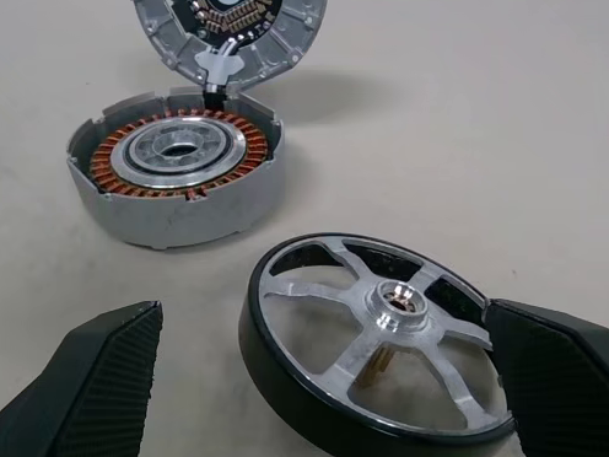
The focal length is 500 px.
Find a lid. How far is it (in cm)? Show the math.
Pixel: (230, 27)
Opposite edges: (144, 30), (317, 30)
Apparent span = 317 − 144 = 173 px
Actual span ≈ 8.3 cm
Depth = focal length × actual span / apparent span = 500 × 8.3 / 173 = 24.0 cm
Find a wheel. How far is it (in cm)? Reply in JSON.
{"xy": [410, 307], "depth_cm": 14.3}
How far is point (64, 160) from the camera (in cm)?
25.5
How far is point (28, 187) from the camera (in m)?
0.24
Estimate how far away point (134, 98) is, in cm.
23.9
